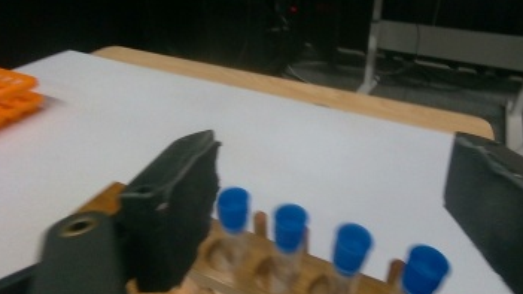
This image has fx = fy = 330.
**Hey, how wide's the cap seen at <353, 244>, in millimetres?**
12

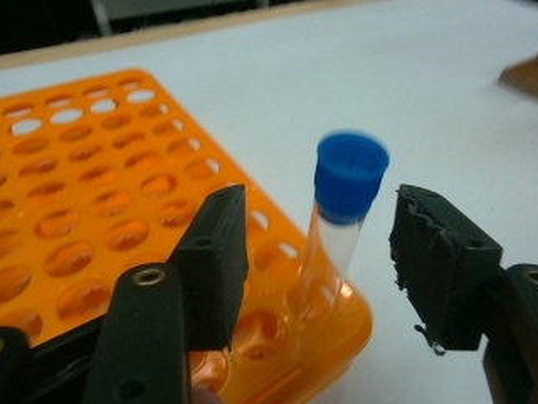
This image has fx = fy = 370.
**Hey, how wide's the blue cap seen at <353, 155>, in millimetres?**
14

